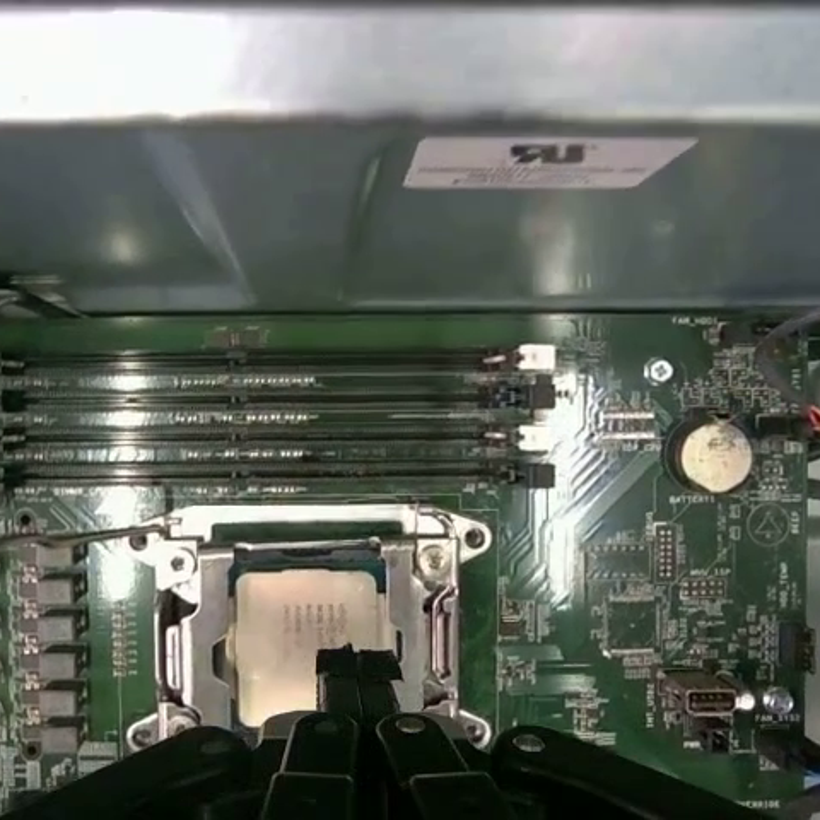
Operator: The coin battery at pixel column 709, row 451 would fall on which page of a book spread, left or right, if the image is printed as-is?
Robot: right
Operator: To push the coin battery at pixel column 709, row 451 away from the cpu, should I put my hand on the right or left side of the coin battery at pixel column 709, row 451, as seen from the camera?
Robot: left
